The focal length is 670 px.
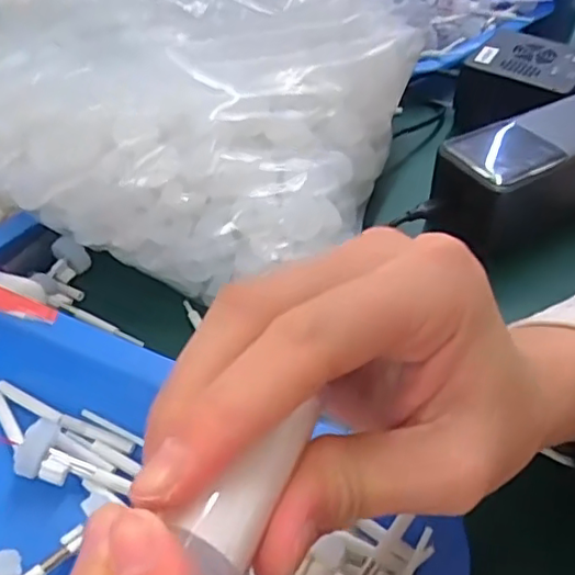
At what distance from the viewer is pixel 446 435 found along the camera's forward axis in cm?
15.3

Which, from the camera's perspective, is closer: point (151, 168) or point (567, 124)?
point (151, 168)

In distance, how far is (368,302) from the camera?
0.14 metres

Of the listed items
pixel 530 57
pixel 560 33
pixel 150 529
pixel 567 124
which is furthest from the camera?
pixel 560 33

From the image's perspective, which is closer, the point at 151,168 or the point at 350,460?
the point at 350,460

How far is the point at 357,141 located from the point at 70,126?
0.14 m

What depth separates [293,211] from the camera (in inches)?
12.46

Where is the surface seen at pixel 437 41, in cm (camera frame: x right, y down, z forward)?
(12.4, -20.5, 54.6)

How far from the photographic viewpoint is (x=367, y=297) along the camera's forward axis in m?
0.14

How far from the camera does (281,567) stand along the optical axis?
0.413 feet

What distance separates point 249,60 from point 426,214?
4.94 inches

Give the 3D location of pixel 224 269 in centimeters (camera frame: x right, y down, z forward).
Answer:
(-3.0, -0.9, 31.9)

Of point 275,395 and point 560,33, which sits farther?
point 560,33

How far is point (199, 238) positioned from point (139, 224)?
28 mm

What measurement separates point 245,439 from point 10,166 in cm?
25.2

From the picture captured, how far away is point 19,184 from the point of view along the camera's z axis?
12.80 inches

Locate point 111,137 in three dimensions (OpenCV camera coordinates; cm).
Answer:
(-8.1, -6.9, 31.3)

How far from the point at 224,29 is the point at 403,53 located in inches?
4.40

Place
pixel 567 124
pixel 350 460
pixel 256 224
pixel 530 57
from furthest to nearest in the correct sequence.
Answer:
pixel 530 57, pixel 567 124, pixel 256 224, pixel 350 460

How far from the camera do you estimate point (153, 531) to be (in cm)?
11.0

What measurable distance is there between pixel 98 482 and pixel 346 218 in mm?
169

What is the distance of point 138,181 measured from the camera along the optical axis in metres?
0.31

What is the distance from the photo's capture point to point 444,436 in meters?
0.15
